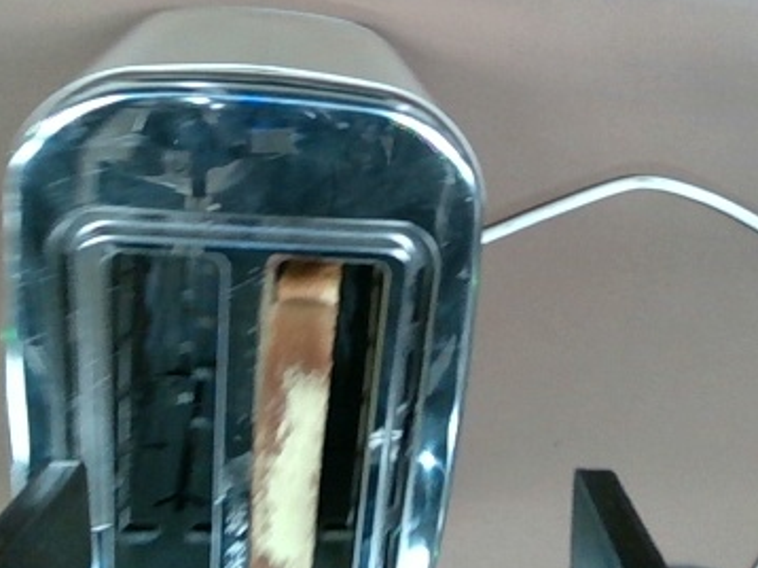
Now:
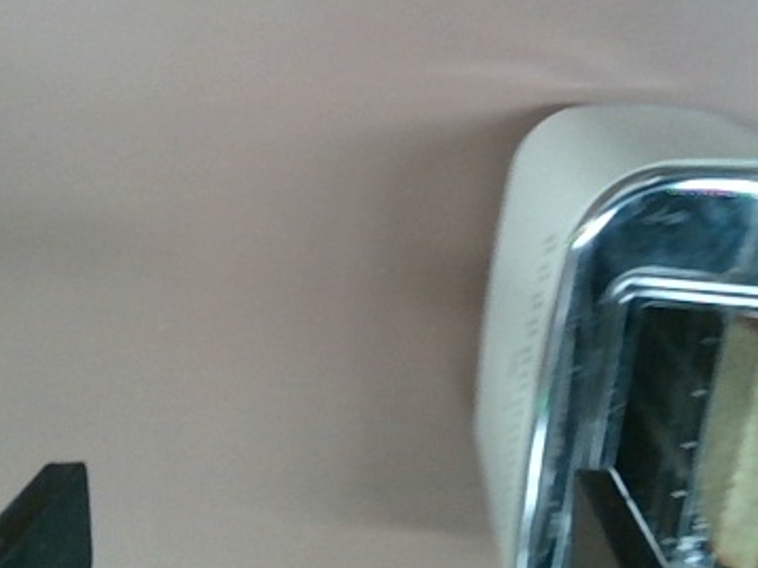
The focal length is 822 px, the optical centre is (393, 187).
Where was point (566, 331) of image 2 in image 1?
[13, 291]
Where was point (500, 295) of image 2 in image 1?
hidden
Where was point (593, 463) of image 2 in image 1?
[85, 449]
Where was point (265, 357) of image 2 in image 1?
out of view
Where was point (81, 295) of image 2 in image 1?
out of view
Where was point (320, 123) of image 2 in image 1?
out of view
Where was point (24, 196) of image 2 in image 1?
out of view
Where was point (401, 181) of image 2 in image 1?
out of view
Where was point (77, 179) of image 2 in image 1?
out of view
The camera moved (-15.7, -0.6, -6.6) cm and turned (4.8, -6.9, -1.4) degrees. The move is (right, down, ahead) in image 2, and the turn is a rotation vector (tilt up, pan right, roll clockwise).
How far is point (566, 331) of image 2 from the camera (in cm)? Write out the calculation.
In image 1: (13, 291)
Lens distortion: small
Without the rotation = (13, 291) rotated by (-4.8, 6.9, 1.4) degrees = (120, 347)
Parallax in x = 120 - 566 = -446 px
Pixels from centre = 120 - 393 = -273 px
Depth = (focal length * move right - pixels from centre * move ahead) / parallax = (822 * (-15.7) - (-273) * (-6.6)) / (-446) = (-12905.4 - 1801.8) / (-446) = -14707.2 / (-446) = 33.0 cm
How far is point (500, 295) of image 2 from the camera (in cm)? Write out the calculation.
In image 1: hidden, so can't triangulate
Depth by eye ≈ 45.9 cm
